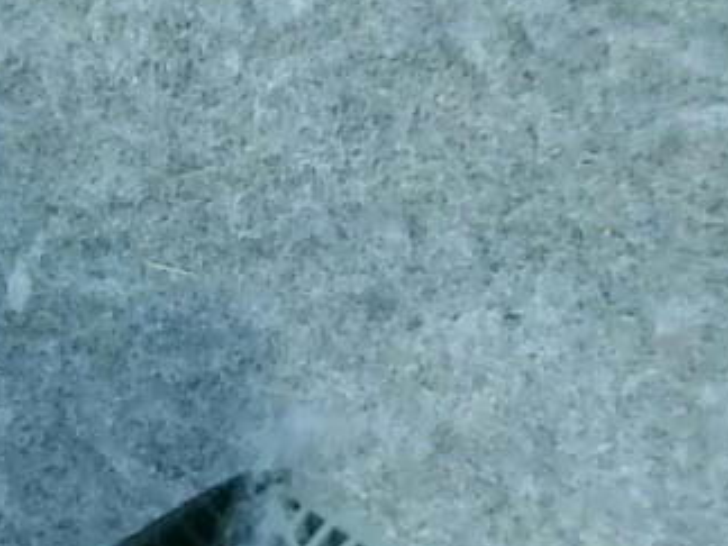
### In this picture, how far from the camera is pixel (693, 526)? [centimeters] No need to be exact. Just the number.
13

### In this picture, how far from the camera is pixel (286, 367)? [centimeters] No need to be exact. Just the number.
13

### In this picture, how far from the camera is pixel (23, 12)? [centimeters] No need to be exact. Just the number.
14

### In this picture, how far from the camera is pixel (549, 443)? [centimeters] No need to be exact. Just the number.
13

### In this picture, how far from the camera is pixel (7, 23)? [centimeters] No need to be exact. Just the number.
14

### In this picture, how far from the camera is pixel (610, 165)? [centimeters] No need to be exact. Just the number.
13

